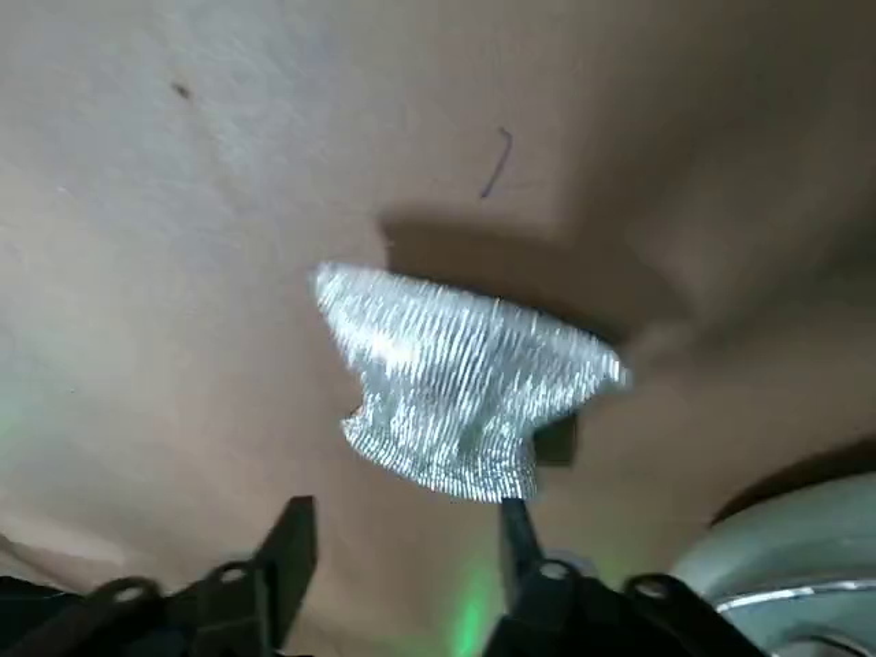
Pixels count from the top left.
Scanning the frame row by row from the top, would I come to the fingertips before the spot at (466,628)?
yes
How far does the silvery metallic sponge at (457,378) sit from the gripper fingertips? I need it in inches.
~1.7 in
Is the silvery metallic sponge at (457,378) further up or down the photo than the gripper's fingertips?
up
